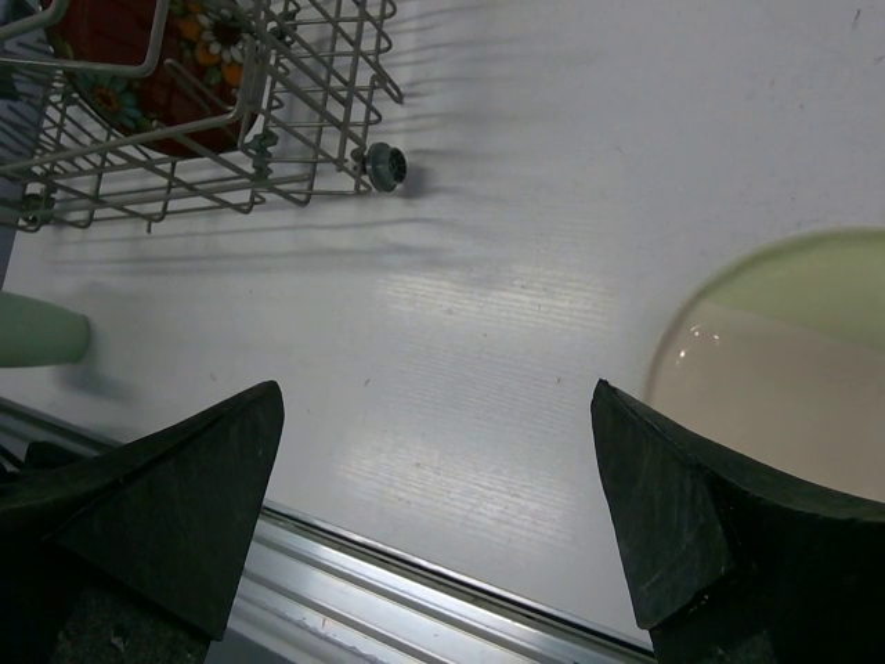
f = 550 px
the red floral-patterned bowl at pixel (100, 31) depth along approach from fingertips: 302 millimetres
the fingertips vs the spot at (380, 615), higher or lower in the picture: higher
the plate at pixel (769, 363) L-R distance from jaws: right: 178 millimetres
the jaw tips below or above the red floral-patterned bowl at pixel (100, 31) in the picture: below
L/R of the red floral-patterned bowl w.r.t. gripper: left
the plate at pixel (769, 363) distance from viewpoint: 295 millimetres
